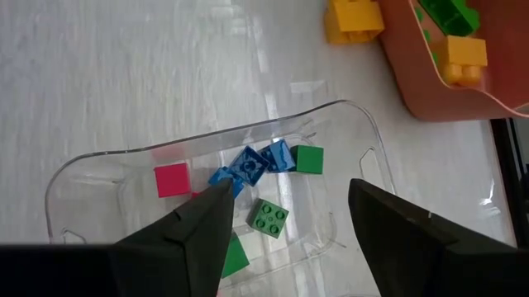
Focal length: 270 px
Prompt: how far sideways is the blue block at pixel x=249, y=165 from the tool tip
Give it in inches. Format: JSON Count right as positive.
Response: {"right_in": -1.1}

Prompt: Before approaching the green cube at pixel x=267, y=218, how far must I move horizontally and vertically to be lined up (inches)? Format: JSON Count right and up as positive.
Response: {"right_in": -0.3, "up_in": -4.6}

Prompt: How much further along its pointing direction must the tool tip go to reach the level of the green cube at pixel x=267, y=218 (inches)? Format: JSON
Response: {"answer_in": 5.9}

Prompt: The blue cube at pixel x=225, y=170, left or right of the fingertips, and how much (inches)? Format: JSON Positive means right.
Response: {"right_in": -2.0}

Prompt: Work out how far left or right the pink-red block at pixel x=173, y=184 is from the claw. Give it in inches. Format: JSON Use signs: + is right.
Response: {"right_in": -3.8}

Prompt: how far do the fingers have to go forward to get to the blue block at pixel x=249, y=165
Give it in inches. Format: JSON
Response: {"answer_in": 6.8}

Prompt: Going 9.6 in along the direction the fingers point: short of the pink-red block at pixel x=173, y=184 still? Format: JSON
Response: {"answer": false}

